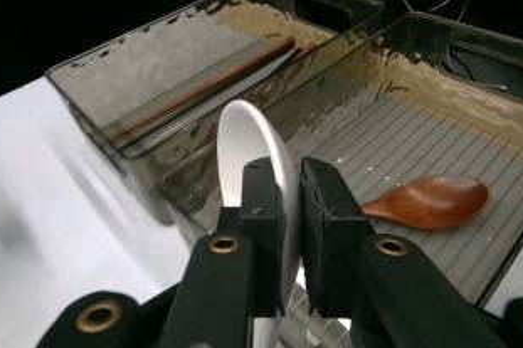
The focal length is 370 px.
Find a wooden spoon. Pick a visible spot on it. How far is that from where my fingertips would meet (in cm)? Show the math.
Where the fingertips would meet: pixel (279, 188), depth ≈ 11.2 cm
Wooden spoon: pixel (426, 202), depth ≈ 23.9 cm
Forward = object depth − fingertip depth = 23.9 − 11.2 = 12.7 cm
Right of the fingertips ≈ 10.7 cm
Down from the fingertips ≈ 1.9 cm
Distance = √(forward² + right² + down²) = √(12.7² + 10.7² + 1.9²) = 16.7 cm
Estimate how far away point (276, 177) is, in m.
0.094
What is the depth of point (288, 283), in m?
0.087
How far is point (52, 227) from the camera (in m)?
0.287
